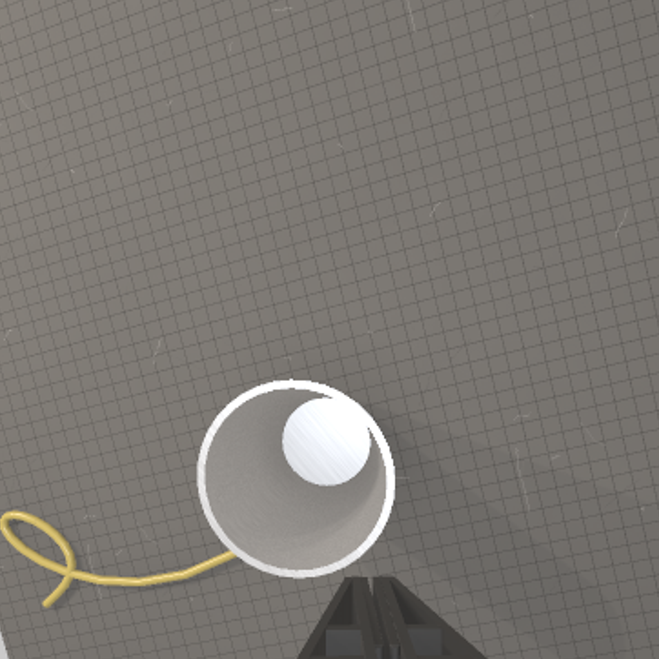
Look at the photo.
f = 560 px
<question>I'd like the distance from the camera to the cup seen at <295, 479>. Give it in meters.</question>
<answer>0.289 m</answer>
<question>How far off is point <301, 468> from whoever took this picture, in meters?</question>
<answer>0.296 m</answer>
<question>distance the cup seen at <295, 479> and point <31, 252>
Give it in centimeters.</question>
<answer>19.6 cm</answer>
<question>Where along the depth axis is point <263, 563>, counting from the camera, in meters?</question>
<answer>0.207 m</answer>
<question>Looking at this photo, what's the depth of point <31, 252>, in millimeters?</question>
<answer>325 mm</answer>
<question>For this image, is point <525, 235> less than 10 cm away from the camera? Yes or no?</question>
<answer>no</answer>
